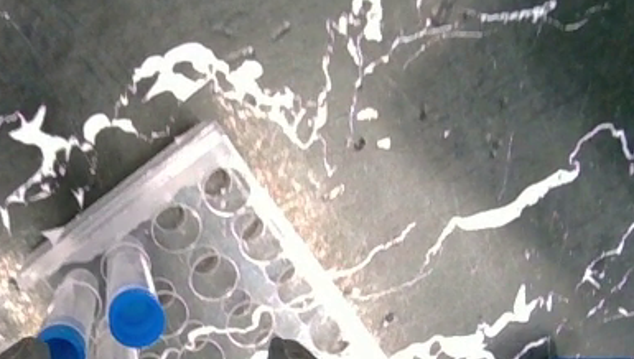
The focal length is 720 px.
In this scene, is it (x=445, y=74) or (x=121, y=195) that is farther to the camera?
(x=445, y=74)

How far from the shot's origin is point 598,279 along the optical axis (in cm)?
28.6

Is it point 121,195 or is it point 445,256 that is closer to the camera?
point 121,195

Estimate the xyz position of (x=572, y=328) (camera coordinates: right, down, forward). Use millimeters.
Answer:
(95, 57, 285)

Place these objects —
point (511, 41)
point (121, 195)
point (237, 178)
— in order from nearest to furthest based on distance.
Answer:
point (121, 195), point (237, 178), point (511, 41)

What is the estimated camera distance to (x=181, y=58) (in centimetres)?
23.8

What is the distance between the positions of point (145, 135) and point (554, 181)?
0.148 metres

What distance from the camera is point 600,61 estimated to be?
278 millimetres

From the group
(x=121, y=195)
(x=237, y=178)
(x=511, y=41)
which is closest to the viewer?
(x=121, y=195)

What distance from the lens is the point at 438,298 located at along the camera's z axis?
0.885 feet

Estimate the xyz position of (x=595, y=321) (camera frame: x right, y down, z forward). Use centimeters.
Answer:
(10.4, 5.5, 28.7)

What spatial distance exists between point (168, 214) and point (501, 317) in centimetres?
13.0

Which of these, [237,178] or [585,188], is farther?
[585,188]

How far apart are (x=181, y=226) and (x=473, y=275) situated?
109 millimetres

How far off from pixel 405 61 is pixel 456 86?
20 mm

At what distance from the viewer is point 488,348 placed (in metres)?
0.277

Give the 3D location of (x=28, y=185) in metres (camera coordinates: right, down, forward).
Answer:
(-0.096, 0.001, 0.227)

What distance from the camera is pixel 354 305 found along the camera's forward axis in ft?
0.857

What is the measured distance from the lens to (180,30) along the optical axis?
9.34 inches

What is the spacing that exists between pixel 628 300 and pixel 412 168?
0.101 meters

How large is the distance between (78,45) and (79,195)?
4.9cm

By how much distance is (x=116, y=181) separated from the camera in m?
0.235

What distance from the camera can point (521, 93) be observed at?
271 millimetres
